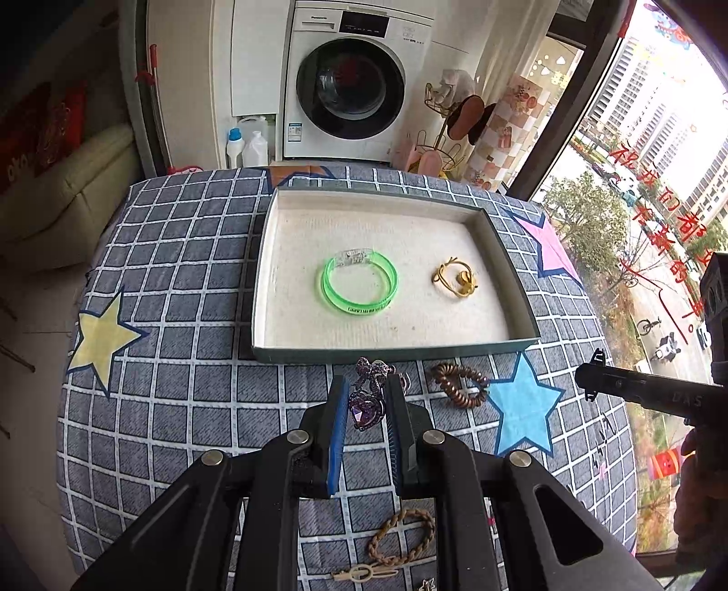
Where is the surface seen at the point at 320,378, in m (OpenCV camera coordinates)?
(-0.041, 0.060, 0.242)

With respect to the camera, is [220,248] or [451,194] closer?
[220,248]

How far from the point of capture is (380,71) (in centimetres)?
80.8

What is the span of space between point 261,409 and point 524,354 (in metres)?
0.291

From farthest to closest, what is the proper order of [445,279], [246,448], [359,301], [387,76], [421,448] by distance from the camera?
[387,76]
[445,279]
[359,301]
[246,448]
[421,448]

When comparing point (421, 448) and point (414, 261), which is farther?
point (414, 261)

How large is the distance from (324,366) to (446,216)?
10.83 inches

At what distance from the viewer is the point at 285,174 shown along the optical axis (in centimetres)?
37.4

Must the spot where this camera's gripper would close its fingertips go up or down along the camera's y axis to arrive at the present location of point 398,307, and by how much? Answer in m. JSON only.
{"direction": "up", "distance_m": 0.039}

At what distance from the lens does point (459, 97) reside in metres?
0.933

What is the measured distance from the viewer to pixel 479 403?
0.806ft

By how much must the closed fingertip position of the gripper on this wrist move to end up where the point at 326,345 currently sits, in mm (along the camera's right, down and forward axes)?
(-37, -3, 126)

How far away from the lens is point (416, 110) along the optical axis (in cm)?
113.3

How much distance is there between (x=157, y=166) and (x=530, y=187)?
1666 millimetres

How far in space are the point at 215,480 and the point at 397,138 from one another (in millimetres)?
1563

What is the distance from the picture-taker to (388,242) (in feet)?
1.106

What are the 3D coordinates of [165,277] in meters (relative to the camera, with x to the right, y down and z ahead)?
(-0.229, -0.038, 0.260)

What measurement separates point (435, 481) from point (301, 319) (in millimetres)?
221

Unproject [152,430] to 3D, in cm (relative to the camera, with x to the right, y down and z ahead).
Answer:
(-19.3, 10.7, 18.2)

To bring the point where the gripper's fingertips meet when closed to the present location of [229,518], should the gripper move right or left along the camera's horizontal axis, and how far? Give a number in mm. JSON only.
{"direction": "left", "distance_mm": 34}

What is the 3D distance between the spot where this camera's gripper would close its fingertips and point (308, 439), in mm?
59

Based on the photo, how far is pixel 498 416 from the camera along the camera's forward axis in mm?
251

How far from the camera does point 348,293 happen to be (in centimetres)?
28.7

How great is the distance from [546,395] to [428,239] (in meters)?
0.249

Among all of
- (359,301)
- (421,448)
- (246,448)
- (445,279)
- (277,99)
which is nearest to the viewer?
(421,448)

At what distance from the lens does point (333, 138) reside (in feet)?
4.001

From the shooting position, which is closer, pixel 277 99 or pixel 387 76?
pixel 387 76
